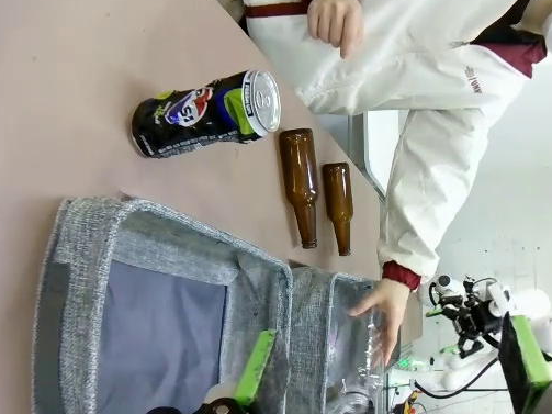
**I'm about to grab the brown bottle located at (296, 149). How wide is it in inches? Roughly is fine.**
2 inches.

**Does the brown bottle located at (296, 149) or the silver-and-dark printed can sit farther from the camera?**
The brown bottle.

**The length of the brown bottle located at (296, 149) is what in inches? Roughly is fine.**
7 inches.

